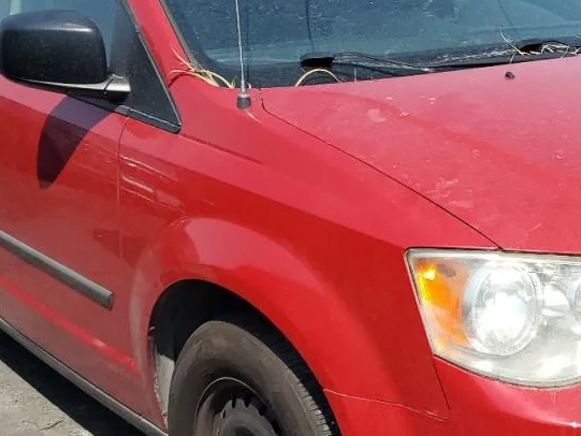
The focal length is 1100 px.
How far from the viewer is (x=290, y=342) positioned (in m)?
2.28

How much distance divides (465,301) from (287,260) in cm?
44

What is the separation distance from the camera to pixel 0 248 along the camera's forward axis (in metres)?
3.68

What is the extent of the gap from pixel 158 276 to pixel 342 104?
620 mm

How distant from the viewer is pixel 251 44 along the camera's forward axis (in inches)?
110

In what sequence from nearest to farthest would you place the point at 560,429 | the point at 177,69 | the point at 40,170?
the point at 560,429 → the point at 177,69 → the point at 40,170

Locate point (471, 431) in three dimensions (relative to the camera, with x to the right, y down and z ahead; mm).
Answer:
(325, 383, 1945)

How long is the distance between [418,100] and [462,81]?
0.23 metres

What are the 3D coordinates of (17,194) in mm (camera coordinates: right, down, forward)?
(-812, -68, 3447)

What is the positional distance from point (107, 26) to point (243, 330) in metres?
1.02

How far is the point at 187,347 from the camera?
8.70ft

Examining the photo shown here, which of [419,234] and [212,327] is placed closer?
[419,234]

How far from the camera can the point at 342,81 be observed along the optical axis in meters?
2.69

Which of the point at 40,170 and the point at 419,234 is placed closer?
the point at 419,234

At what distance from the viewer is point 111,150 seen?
9.52 ft

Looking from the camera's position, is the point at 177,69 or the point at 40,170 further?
the point at 40,170

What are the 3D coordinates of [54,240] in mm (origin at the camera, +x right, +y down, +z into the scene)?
(-669, 64, 3264)

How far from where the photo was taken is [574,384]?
6.29 ft

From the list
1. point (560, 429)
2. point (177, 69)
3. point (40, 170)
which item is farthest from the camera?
point (40, 170)

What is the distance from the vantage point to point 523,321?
1.97 m

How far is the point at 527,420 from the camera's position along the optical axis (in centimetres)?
189

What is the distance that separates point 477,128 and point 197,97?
686 millimetres

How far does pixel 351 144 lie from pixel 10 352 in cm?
279
